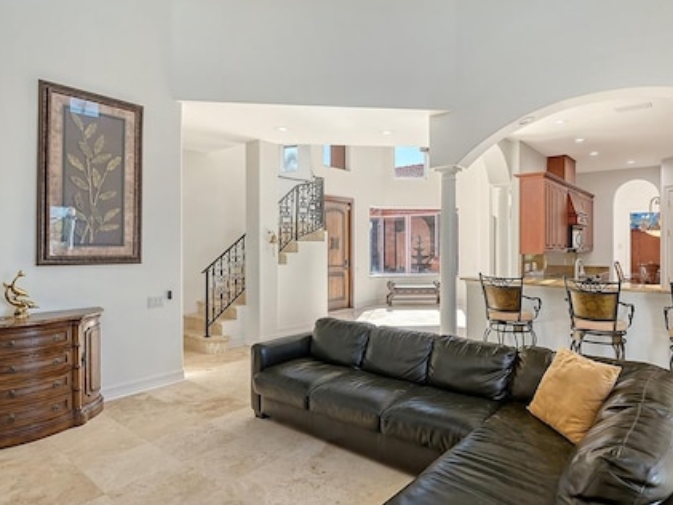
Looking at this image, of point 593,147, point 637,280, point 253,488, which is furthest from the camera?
point 637,280

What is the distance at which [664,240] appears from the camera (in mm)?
8169

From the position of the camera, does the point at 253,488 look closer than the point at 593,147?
Yes

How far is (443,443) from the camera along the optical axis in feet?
8.14

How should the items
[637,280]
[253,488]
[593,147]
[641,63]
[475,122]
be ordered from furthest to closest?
[637,280] → [593,147] → [475,122] → [641,63] → [253,488]

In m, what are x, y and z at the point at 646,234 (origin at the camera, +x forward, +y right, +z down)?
(10.62, 7.71, -0.45)

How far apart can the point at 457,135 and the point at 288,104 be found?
190cm

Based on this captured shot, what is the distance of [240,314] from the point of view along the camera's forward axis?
681 cm

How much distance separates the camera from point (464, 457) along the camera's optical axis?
6.62 ft

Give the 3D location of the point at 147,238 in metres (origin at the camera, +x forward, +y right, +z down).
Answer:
(4.63, -1.91, -0.13)

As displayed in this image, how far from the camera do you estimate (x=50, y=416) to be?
11.4 feet

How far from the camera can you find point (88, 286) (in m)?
4.21

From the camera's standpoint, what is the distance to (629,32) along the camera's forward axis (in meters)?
3.88

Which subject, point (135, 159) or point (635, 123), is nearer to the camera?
point (135, 159)

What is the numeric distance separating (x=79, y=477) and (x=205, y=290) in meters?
4.48

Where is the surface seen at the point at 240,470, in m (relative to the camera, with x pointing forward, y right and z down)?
(2.84, -0.61, 1.39)

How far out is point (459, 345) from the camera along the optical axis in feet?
10.3

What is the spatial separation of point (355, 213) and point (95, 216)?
255 inches

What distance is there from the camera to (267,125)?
572cm

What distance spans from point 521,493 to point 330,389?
162 cm

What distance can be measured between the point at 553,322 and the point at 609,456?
12.5 ft

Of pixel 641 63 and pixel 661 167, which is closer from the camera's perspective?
pixel 641 63

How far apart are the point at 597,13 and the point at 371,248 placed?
7363mm
